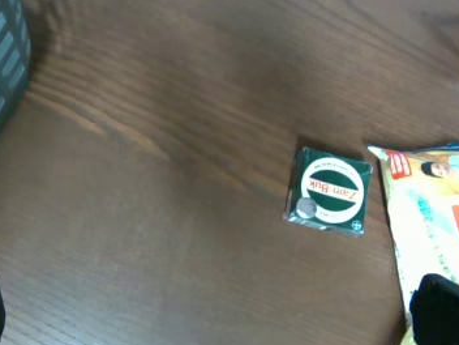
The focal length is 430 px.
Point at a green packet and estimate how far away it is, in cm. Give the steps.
Position in the image: (329, 179)
Opposite edges: (291, 184), (365, 198)
Size in pixels = sqrt((365 - 291)^2 + (198 - 184)^2) = 75 px
True size: about 6.4 cm
Depth = focal length * true size / size in pixels = 430 * 6.4 / 75 = 36.7 cm
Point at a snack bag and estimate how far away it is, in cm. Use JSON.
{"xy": [449, 183], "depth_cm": 34.1}
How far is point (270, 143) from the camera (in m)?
0.390
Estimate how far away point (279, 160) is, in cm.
38.7
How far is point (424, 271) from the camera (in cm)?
34.4
